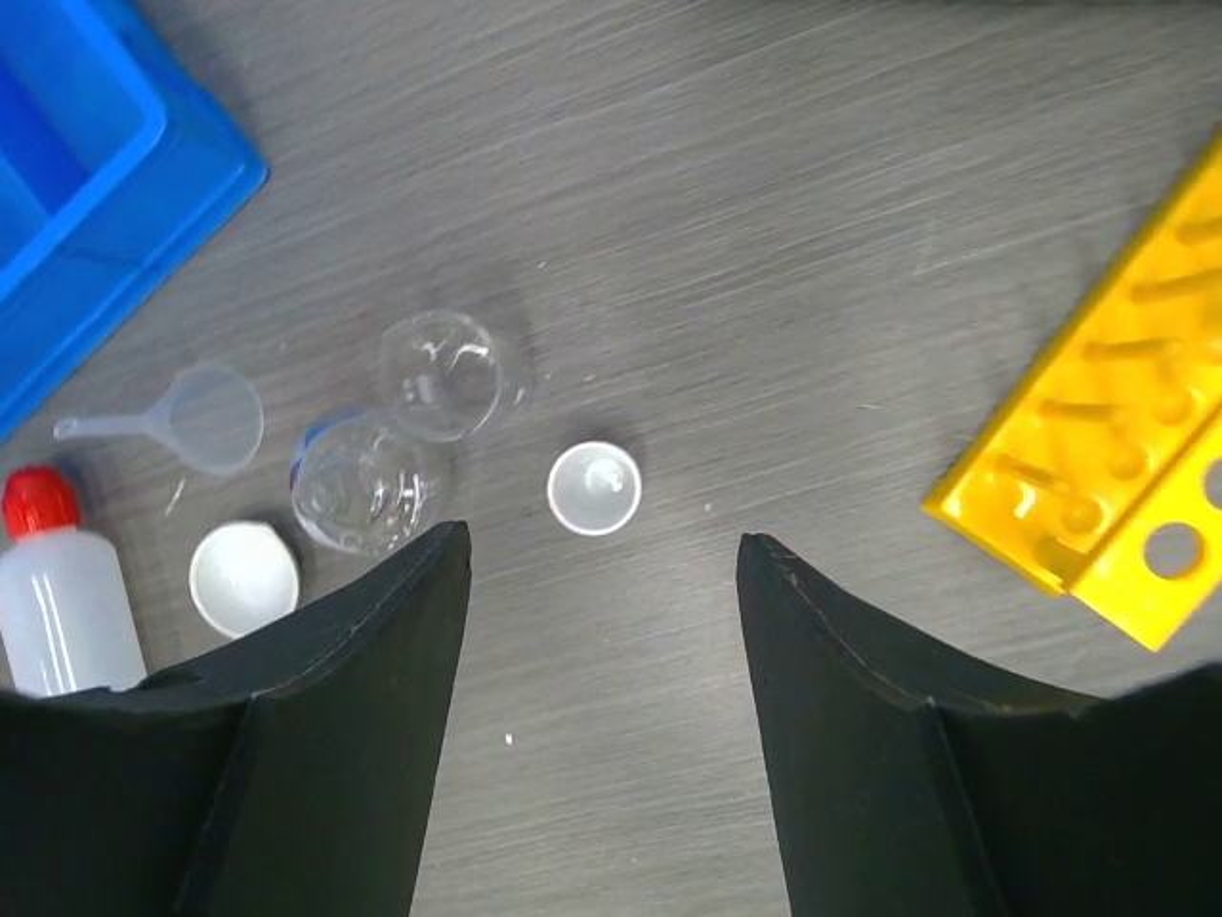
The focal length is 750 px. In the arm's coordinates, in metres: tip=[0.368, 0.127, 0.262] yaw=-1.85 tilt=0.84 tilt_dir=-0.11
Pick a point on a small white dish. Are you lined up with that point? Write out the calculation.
Small white dish: at (594, 488)
Going straight down, the gripper lands at: (690, 468)
Offset right in the image: about -0.047 m
Offset up in the image: about -0.009 m
Image right, in the arm's axes = (cos(yaw), sin(yaw)) = (cos(-1.85), sin(-1.85)) = (-0.276, -0.961)
Image up, in the arm's axes = (-sin(yaw), cos(yaw)) = (0.961, -0.276)
Move = offset right * image right + offset up * image up = -0.047 * (-0.276, -0.961) + (-0.009) * (0.961, -0.276) = (0.004, 0.048) m
Goal = tip + move = (0.368, 0.127) + (0.004, 0.048) = (0.372, 0.175) m
Distance to move = sqrt(0.004^2 + 0.048^2) = 0.048 m
Lined up (within 0.02 m)? 0.048 >= 0.02, so no
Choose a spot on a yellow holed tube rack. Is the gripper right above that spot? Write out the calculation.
Yellow holed tube rack: at (1127, 459)
Going straight down, the gripper lands at: (690, 468)
Offset right in the image: about 0.180 m
Offset up in the image: about 0.012 m
Image right, in the arm's axes = (cos(yaw), sin(yaw)) = (cos(-1.85), sin(-1.85)) = (-0.276, -0.961)
Image up, in the arm's axes = (-sin(yaw), cos(yaw)) = (0.961, -0.276)
Move = offset right * image right + offset up * image up = 0.180 * (-0.276, -0.961) + 0.012 * (0.961, -0.276) = (-0.038, -0.176) m
Goal = tip + move = (0.368, 0.127) + (-0.038, -0.176) = (0.330, -0.049) m
Distance to move = sqrt((-0.038)^2 + (-0.176)^2) = 0.180 m
Lined up (within 0.02 m)? 0.180 >= 0.02, so no
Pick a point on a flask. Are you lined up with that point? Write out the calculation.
Flask: at (443, 373)
Going straight down, the gripper lands at: (690, 468)
Offset right in the image: about -0.132 m
Offset up in the image: about 0.048 m
Image right, in the arm's axes = (cos(yaw), sin(yaw)) = (cos(-1.85), sin(-1.85)) = (-0.276, -0.961)
Image up, in the arm's axes = (-sin(yaw), cos(yaw)) = (0.961, -0.276)
Move = offset right * image right + offset up * image up = -0.132 * (-0.276, -0.961) + 0.048 * (0.961, -0.276) = (0.083, 0.114) m
Goal = tip + move = (0.368, 0.127) + (0.083, 0.114) = (0.451, 0.241) m
Distance to move = sqrt(0.083^2 + 0.114^2) = 0.141 m
Lined up (within 0.02 m)? 0.141 >= 0.02, so no
